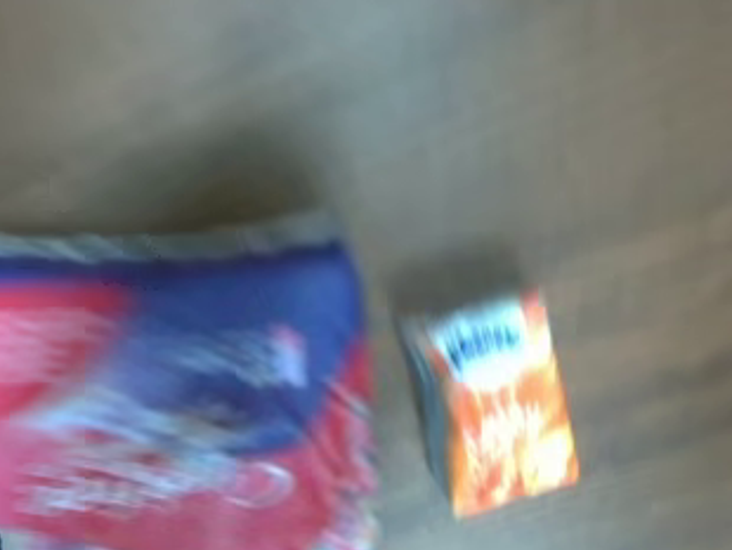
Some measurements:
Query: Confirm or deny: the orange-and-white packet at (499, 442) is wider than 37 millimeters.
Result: yes
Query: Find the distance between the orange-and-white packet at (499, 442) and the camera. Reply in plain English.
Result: 274 millimeters.
